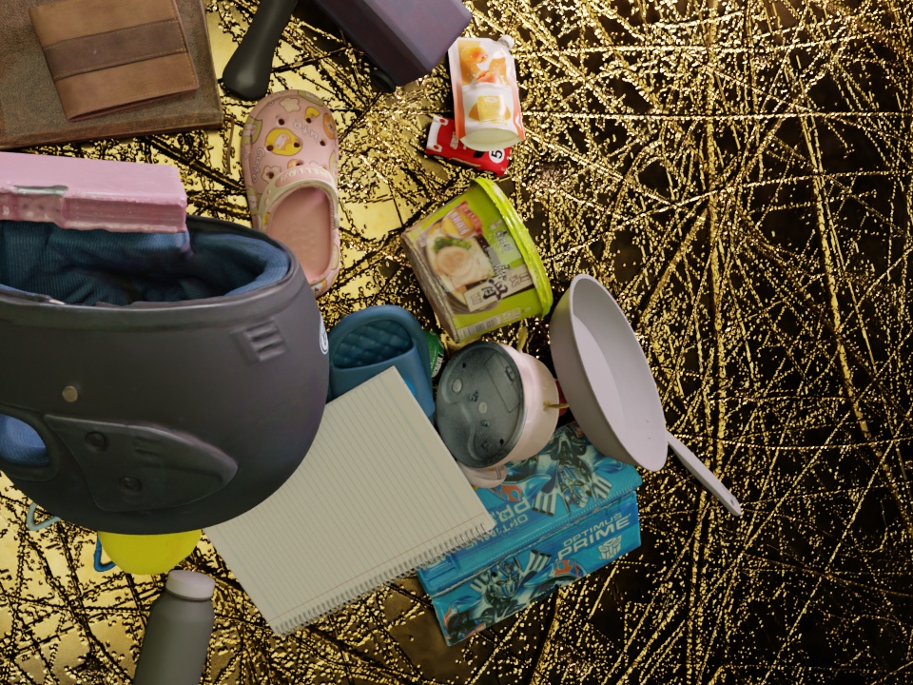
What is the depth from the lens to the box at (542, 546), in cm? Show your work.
Edge pixels: (421, 584), (637, 471)
Real span parallel to the image plane ≈ 24.4 cm
Apparent span = √((637 - 421)² + (584 - 471)²) = 244 px
Focal length ≈ 870 px
Depth = focal length · real span / apparent span = 870 · 24.4 / 244 = 87.0 cm
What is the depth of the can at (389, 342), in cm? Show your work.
Edge pixels: (329, 340), (440, 344)
Real span parallel to the image plane ≈ 10.8 cm
Apparent span = √((440 - 329)² + (344 - 340)²) = 111 px
Depth = focal length · real span / apparent span = 870 · 10.8 / 111 = 84.6 cm
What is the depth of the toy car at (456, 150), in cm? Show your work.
Edge pixels: (427, 133), (510, 158)
Real span parallel to the image plane ≈ 8.6 cm
Apparent span = √((510 - 427)² + (158 - 133)²) = 87 px
Depth = focal length · real span / apparent span = 870 · 8.6 / 87 = 86.0 cm
